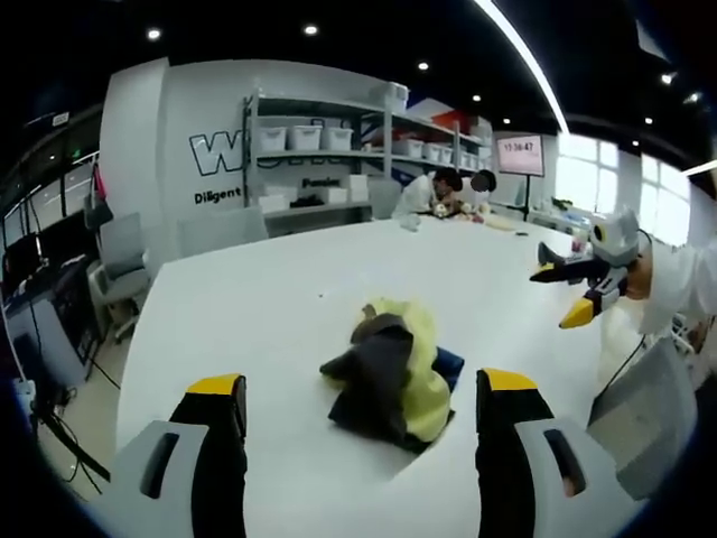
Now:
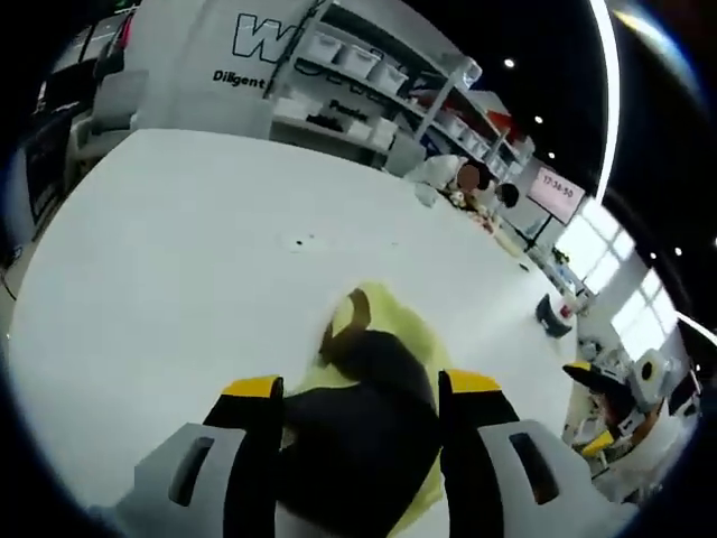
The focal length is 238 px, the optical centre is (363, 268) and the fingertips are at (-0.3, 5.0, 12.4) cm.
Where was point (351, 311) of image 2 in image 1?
[363, 317]
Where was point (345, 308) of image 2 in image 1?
[360, 318]
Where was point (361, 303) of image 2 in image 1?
[369, 310]
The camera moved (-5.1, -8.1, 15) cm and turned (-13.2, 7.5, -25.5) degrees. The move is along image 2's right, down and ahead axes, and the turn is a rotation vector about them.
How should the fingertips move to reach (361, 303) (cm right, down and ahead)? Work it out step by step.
In image 1: (369, 310)
Lens distortion: small
With the camera's turn undone = (369, 310) rotated by (13.2, -7.5, 25.5) degrees = (332, 248)
Parallax in y = 248 − 303 = -55 px
Pixels from centre = 248 − 268 = -20 px
Depth = (focal length × move down − pixels from centre × move ahead) / parallax = (238 × (-8.1) − (-20) × 15) / (-55) = (-1927.8 − (-300)) / (-55) = -1627.8 / (-55) = 29.6 cm
Right of the camera = (x − centre x) × depth / focal length = (361 − 363) × 29.6 / 238 = -0.2 cm
Down from the camera = (y − centre y) × depth / focal length = (303 − 268) × 29.6 / 238 = 4.4 cm
Offset = (right, down, depth) − fingertips = (-0.2, 4.4, 29.6) − (-0.3, 5.0, 12.4) = (0.1, -0.6, 17.2) cm
Between the fingers? no
